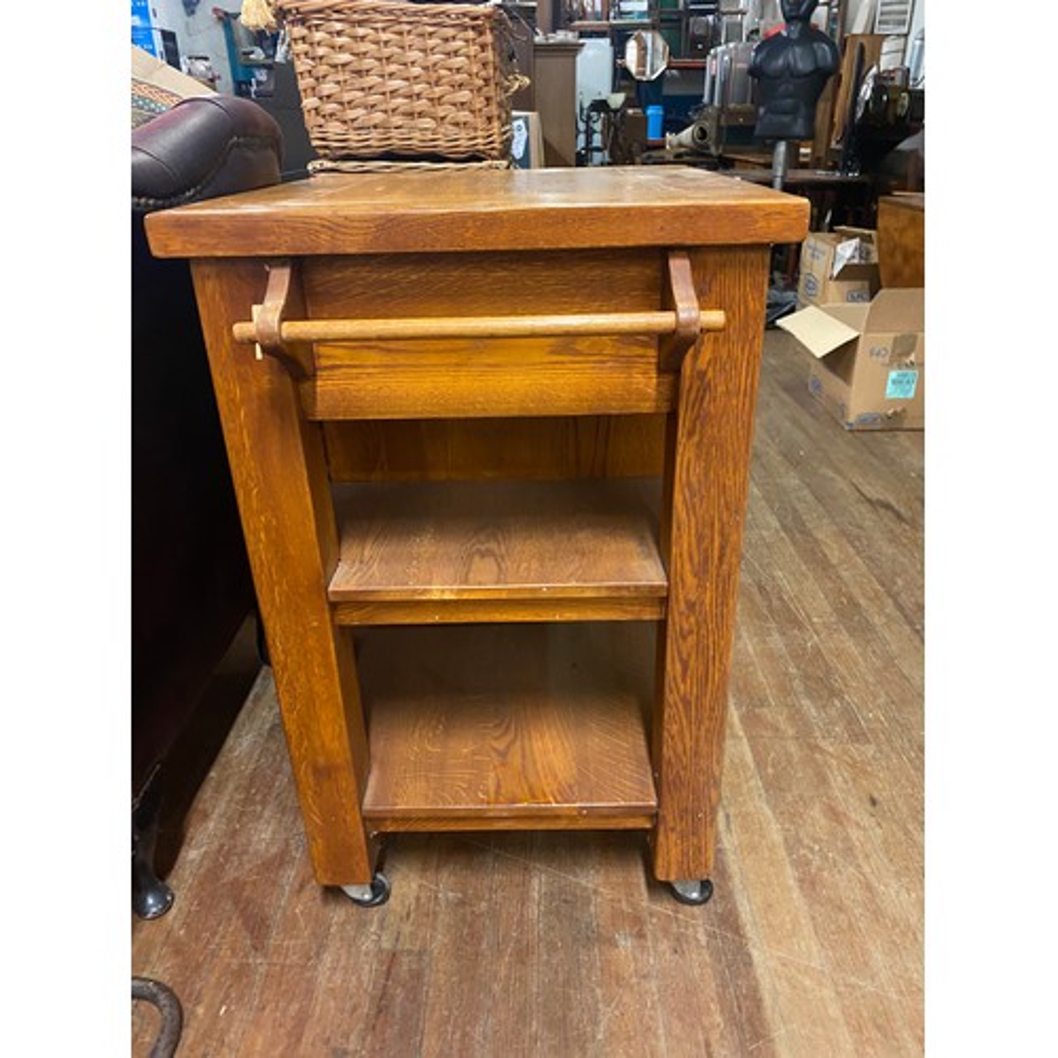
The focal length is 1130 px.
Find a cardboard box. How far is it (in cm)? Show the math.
Location: (868, 358)
Edges: (834, 305), (910, 428)
Span in the image = sqrt((910 - 834)^2 + (428 - 305)^2) = 145 px
Physical span ≈ 38.2 cm
Distance = focal length * physical span / span in the image = 1130 * 38.2 / 145 = 297.7 cm
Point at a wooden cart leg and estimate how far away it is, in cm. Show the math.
Location: (703, 566)
Edges: (678, 896), (735, 248)
Span in the image = sqrt((735 - 678)^2 + (896 - 248)^2) = 651 px
Physical span ≈ 72.5 cm
Distance = focal length * physical span / span in the image = 1130 * 72.5 / 651 = 125.8 cm
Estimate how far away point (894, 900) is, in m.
1.476
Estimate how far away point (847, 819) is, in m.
1.605
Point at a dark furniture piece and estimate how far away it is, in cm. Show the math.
Location: (176, 464)
Edges: (157, 915), (195, 102)
Span in the image = sqrt((195 - 157)^2 + (915 - 102)^2) = 814 px
Physical span ≈ 106.9 cm
Distance = focal length * physical span / span in the image = 1130 * 106.9 / 814 = 148.4 cm
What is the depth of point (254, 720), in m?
1.851
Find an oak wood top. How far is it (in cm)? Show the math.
Location: (483, 216)
Edges: (147, 223), (807, 204)
Span in the image = sqrt((807 - 147)^2 + (223 - 204)^2) = 660 px
Physical span ≈ 64.7 cm
Distance = focal length * physical span / span in the image = 1130 * 64.7 / 660 = 110.8 cm
